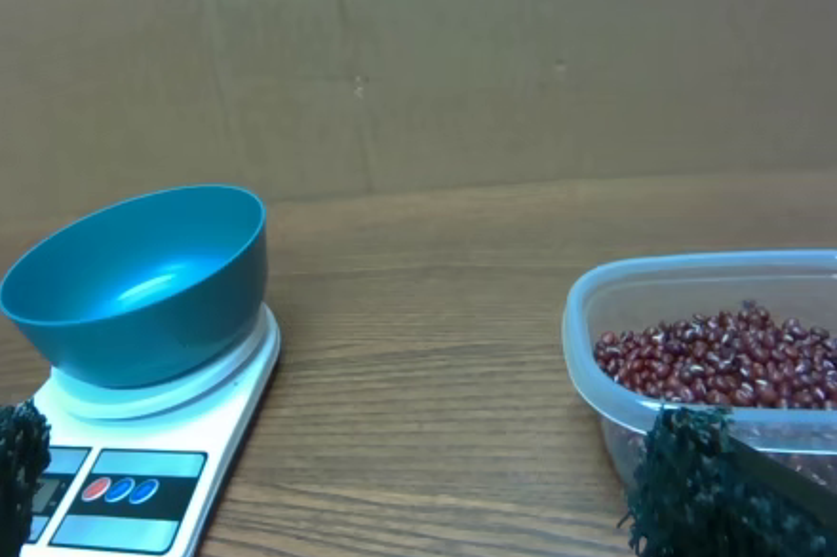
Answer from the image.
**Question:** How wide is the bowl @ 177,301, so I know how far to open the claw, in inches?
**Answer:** 5.5 inches

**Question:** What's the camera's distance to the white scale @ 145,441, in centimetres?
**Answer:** 34.6 centimetres

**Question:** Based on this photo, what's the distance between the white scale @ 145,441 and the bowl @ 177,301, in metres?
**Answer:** 0.087 metres

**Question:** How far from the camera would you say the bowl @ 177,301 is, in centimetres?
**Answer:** 32.8 centimetres

